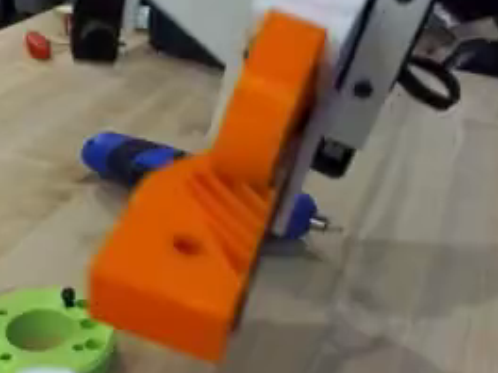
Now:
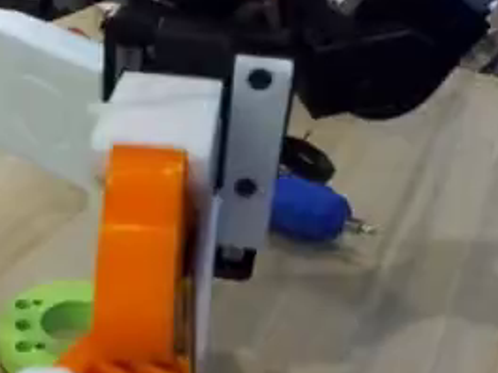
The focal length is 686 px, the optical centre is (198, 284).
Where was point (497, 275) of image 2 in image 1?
[462, 268]
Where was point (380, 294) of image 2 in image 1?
[347, 291]
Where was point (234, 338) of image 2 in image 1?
hidden
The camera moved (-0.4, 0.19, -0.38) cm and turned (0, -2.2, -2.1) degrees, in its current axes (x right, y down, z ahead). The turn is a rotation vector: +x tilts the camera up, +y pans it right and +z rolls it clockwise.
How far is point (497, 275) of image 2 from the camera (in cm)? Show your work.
Match in image 1: (462, 268)
Lens distortion: small
With the camera's turn undone = (462, 268) rotated by (0, 2.2, 2.1) degrees = (493, 278)
Disparity in x = 493 - 497 = -4 px, too small to triangulate
Estimated depth ≈ 51.5 cm
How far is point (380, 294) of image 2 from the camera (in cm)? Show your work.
Match in image 1: (347, 291)
Lens distortion: small
With the camera's turn undone = (347, 291) rotated by (0, 2.2, 2.1) degrees = (374, 297)
Disparity in x = 374 - 380 = -6 px, too small to triangulate
Estimated depth ≈ 48.6 cm
